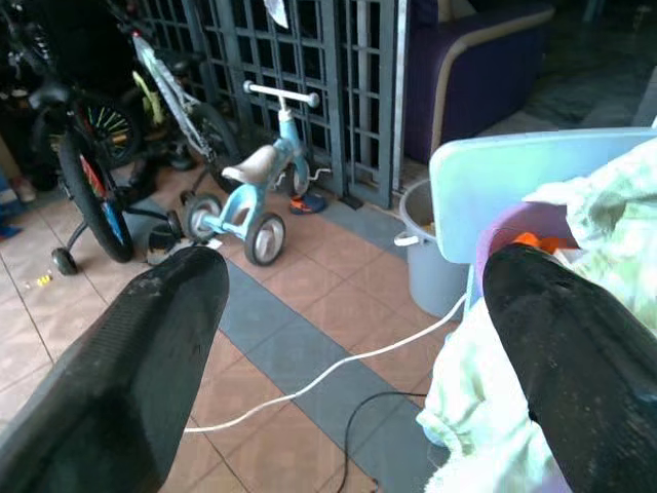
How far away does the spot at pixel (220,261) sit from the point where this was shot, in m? The camera is 0.097 m from the spot at pixel (220,261).
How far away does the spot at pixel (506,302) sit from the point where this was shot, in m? The camera is 0.091 m from the spot at pixel (506,302).
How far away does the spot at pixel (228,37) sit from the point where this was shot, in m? The camera is 1.672 m from the spot at pixel (228,37).
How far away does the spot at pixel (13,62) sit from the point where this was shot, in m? The camera is 1.346 m from the spot at pixel (13,62).
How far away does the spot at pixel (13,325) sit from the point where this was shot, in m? The camera is 1.233 m from the spot at pixel (13,325).
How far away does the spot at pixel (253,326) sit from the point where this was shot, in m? The camera is 1.175 m from the spot at pixel (253,326).
